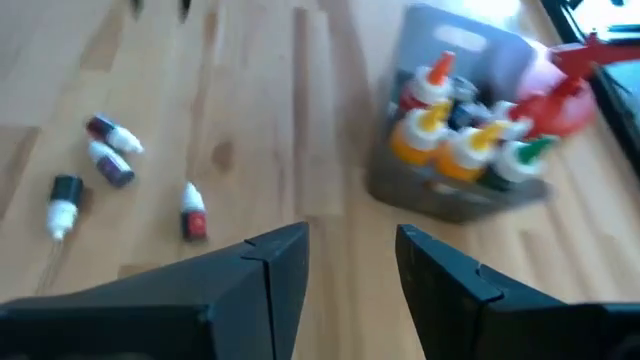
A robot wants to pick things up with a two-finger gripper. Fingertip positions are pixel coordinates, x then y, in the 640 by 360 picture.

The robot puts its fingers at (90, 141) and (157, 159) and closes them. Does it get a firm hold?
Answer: No

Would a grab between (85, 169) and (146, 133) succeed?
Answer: Yes

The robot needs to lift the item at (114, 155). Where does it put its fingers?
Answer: [[81, 167], [150, 134]]

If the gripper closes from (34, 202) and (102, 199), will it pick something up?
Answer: Yes

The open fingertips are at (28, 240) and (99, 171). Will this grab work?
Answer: No

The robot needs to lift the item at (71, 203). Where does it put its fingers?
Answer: [[38, 210], [95, 207]]

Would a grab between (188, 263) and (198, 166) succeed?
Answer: Yes

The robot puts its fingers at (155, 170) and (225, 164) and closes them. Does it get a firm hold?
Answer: No

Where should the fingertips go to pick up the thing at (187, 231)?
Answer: [[167, 213], [219, 209]]

